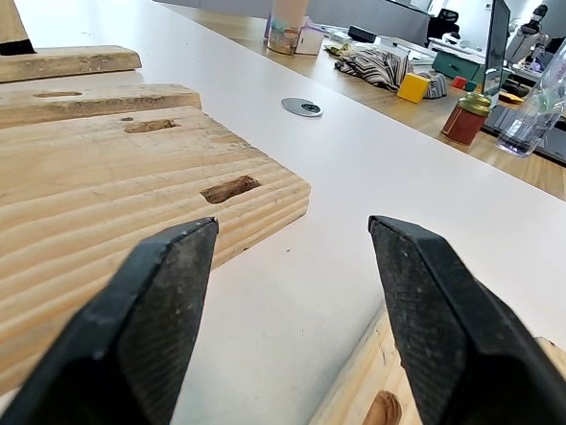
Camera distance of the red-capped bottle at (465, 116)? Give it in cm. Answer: 45.7
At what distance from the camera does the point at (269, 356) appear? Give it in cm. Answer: 13.3
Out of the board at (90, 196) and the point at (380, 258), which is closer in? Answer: point at (380, 258)
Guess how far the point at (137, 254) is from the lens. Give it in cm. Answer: 7.0
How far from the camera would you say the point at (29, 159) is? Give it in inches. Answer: 6.4
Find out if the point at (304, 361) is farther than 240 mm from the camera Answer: no
